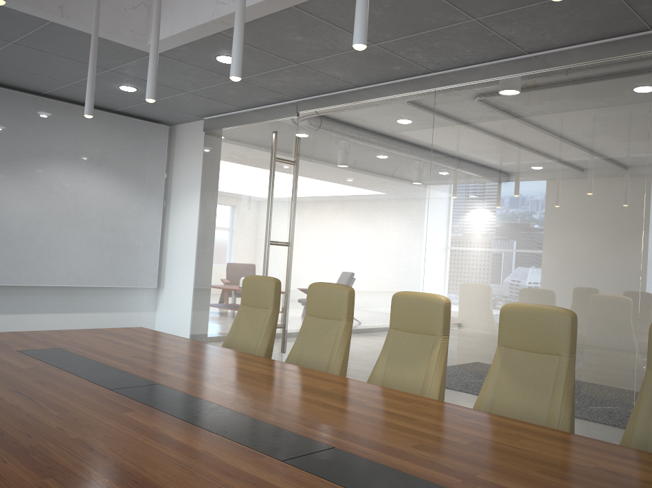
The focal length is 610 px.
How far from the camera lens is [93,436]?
2177 millimetres

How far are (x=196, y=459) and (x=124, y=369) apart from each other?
154 cm

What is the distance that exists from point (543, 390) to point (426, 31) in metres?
3.10

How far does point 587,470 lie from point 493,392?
4.15 ft

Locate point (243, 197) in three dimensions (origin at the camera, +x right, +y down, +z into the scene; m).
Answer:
(-1.10, -0.62, 8.12)

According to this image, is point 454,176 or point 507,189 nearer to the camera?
point 507,189

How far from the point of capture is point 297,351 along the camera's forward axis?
4528mm

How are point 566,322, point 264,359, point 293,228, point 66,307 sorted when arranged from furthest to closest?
point 66,307
point 293,228
point 264,359
point 566,322

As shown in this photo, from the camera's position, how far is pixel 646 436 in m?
2.84

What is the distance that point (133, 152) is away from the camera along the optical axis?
8942 mm

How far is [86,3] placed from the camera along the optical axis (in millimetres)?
5355

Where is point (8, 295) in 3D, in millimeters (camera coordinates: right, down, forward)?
(-4129, 670, 7978)

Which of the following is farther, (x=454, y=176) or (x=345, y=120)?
(x=345, y=120)

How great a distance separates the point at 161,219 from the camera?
9294 millimetres

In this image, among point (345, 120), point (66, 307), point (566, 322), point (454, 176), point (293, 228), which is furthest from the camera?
point (66, 307)

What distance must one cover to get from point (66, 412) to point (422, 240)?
4.18 meters

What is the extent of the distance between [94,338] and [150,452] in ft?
8.53

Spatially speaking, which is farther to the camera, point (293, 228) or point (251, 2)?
point (293, 228)

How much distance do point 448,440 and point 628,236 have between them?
3.08 meters

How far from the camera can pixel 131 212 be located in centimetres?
895

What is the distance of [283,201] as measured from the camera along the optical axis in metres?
7.56

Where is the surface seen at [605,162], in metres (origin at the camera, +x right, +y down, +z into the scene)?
(2.25, -0.66, 4.86)

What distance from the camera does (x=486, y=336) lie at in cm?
550
